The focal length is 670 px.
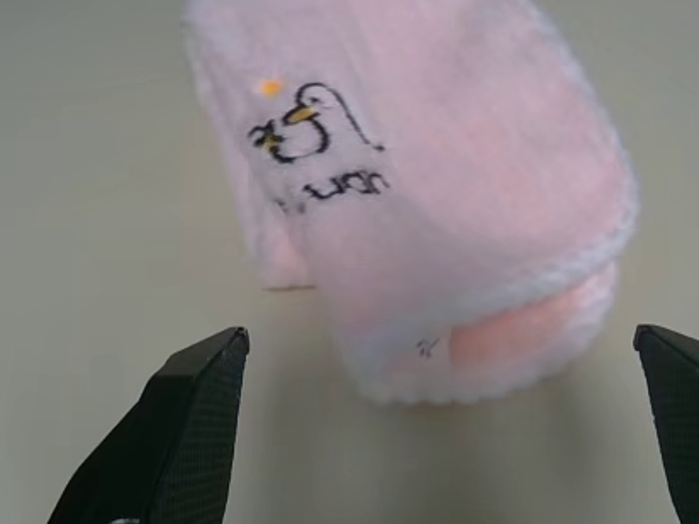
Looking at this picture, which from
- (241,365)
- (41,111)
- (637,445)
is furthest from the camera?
(41,111)

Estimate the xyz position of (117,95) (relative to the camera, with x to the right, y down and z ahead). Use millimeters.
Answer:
(-79, -57, 238)

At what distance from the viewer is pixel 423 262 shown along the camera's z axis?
0.166 metres

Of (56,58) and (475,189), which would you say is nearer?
(475,189)

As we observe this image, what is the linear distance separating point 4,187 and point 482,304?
16.0 cm

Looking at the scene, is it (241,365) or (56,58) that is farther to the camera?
(56,58)

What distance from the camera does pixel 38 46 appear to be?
0.251 m

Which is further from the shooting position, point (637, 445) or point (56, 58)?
point (56, 58)

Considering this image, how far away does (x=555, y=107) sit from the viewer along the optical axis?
0.612ft

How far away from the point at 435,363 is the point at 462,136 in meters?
0.063

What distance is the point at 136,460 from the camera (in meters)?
0.085

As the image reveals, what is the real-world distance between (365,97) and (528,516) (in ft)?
0.398

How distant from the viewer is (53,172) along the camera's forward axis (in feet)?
0.736

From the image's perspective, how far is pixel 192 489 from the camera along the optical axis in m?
0.092

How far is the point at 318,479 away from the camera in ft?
0.573

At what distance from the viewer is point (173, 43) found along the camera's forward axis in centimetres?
24.8

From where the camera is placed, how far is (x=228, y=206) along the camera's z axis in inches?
8.52

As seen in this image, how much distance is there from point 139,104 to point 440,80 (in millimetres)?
106

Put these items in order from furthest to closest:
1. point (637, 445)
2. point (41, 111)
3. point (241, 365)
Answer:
point (41, 111) > point (637, 445) > point (241, 365)

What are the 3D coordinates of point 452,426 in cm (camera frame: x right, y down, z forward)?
(2.8, 4.5, 17.9)

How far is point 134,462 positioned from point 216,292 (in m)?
0.118

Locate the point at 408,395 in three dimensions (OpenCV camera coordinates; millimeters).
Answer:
(16, 36, 174)
